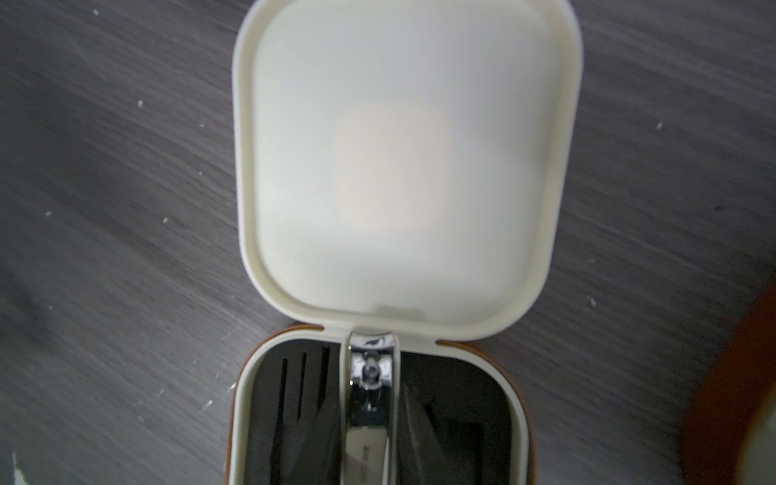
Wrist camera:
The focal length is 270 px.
(1) Suppose the cream-and-chrome metal clipper at x=369, y=378 were placed in the black ribbed insert at x=273, y=419's spot. Would it appear larger in the camera image than it does now? Answer in JSON.
Solution: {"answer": "no"}
(2) Someone says the cream-and-chrome metal clipper at x=369, y=378 is nearer to the camera than the black ribbed insert at x=273, y=419. Are they right? Answer in JSON.
Solution: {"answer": "yes"}
(3) Which direction, right or left, in the camera's frame, would you tell someone to slide the gripper so it sits level with the black ribbed insert at x=273, y=419 side to side? Answer in JSON.
Solution: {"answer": "left"}
